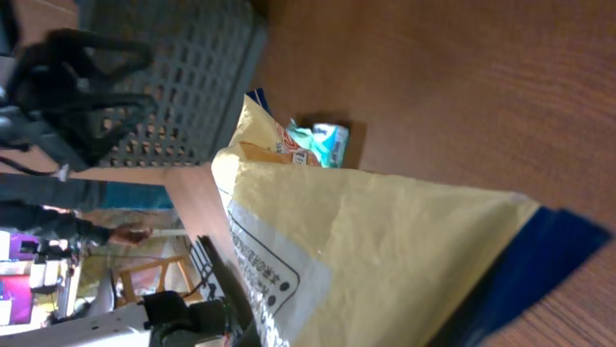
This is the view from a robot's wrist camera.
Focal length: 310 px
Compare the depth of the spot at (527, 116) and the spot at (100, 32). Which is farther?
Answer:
the spot at (100, 32)
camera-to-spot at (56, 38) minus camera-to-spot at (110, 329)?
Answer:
about -149 millimeters
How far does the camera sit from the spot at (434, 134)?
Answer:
about 345 millimeters
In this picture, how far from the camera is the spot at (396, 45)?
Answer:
about 394 millimeters
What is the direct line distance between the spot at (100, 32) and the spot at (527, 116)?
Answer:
about 541 millimeters
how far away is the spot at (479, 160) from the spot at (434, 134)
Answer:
about 55 millimeters
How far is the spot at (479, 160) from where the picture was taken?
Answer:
about 309 millimeters
